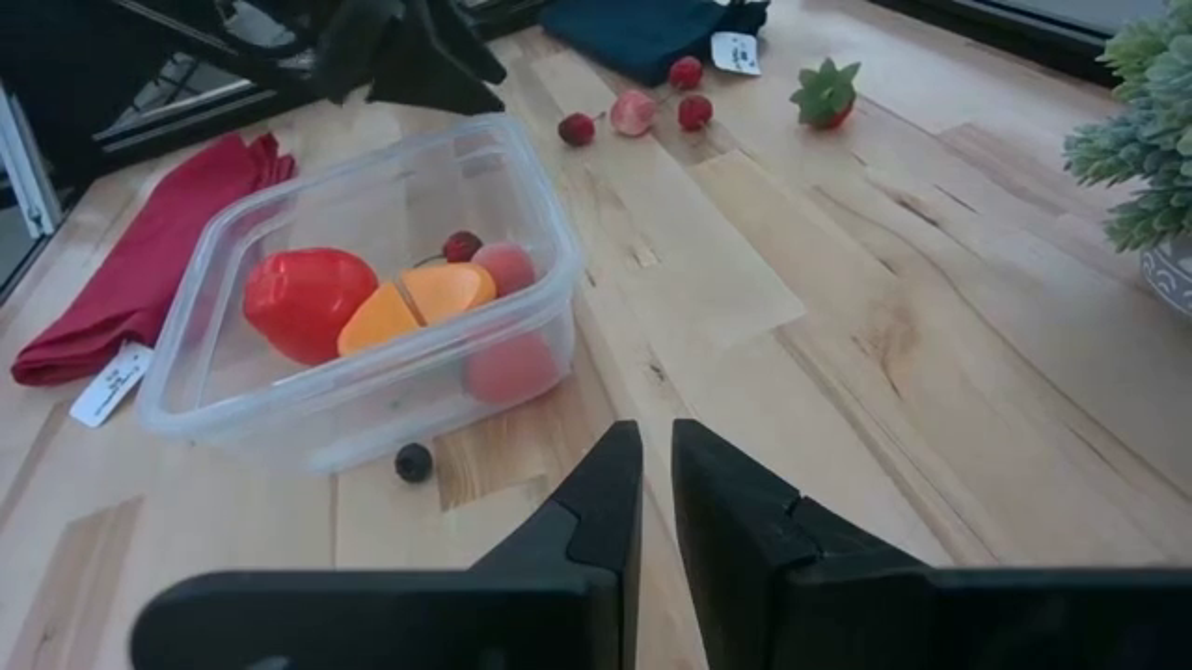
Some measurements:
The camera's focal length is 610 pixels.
Edge to edge, the red pepper at (308, 287) spans 5 cm.
The estimated distance from the red pepper at (308, 287) to the strawberry at (690, 67) is 31 cm.
From the lens, the strawberry at (690, 67) is about 44 cm away.
